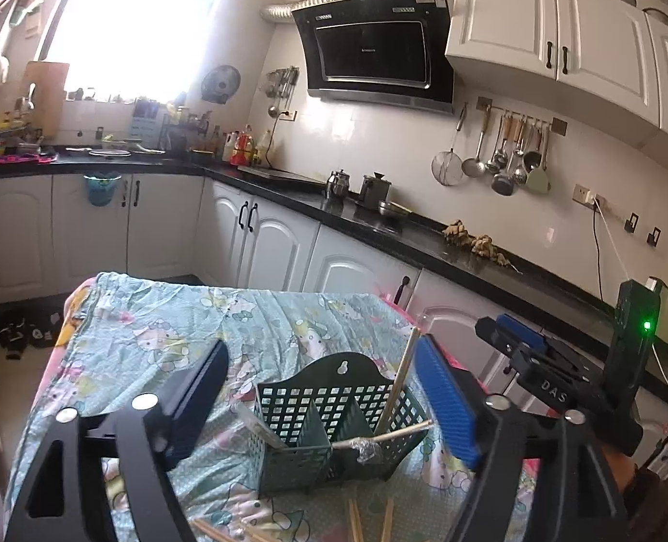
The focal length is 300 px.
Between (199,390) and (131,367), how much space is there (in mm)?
380

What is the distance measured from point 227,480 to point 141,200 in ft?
4.502

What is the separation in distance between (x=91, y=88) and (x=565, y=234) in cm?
258.7

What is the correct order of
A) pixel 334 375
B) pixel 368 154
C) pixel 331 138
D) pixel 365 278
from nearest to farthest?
pixel 334 375 < pixel 365 278 < pixel 368 154 < pixel 331 138

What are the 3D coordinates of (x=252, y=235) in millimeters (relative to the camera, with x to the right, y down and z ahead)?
(-358, -155, 1265)

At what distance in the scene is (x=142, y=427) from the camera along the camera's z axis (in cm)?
6.3

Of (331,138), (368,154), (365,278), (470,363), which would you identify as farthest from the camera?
(331,138)

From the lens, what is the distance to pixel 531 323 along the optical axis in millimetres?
639

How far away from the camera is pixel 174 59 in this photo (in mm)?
1388

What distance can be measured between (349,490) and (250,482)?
11.9cm

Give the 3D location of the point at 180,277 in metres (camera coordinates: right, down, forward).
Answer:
(-0.889, 0.037, 1.569)

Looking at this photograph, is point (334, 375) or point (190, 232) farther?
point (190, 232)

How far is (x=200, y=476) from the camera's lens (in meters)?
0.246

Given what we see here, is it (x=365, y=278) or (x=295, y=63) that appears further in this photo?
(x=295, y=63)

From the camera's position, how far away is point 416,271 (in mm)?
838

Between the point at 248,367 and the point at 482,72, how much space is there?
1.295 meters

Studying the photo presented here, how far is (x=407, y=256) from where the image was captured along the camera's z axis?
32.87 inches

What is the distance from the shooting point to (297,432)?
316 millimetres

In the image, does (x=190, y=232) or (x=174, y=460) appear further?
(x=190, y=232)

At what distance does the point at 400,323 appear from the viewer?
73.5cm

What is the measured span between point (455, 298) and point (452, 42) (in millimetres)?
978

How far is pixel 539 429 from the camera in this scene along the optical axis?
7.2 centimetres

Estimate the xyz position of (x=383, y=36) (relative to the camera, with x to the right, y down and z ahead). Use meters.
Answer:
(0.250, -1.099, 1.067)
